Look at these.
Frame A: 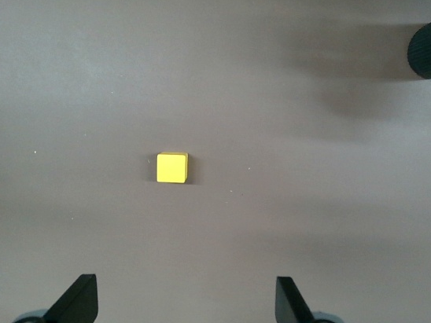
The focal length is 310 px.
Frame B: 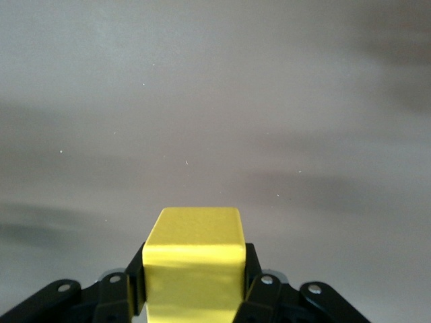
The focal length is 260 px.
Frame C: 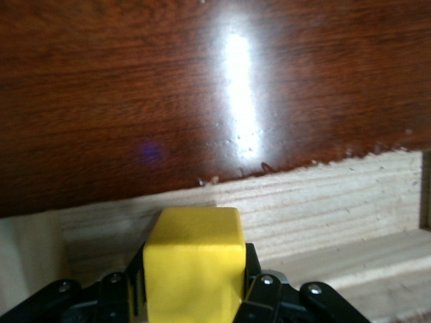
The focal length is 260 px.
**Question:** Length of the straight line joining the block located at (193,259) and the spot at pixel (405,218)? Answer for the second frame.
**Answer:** around 48.1 centimetres

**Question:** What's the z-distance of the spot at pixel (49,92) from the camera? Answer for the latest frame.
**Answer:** around 8.8 centimetres

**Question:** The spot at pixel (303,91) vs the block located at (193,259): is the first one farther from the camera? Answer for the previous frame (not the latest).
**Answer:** yes

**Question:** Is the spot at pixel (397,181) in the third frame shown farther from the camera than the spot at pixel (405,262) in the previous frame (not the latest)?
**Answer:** no

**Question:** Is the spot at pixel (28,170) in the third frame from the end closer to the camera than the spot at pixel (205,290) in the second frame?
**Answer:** no

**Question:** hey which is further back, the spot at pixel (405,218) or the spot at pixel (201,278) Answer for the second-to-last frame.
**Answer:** the spot at pixel (405,218)

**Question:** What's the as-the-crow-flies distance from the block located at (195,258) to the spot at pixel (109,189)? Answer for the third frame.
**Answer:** around 5.2 centimetres

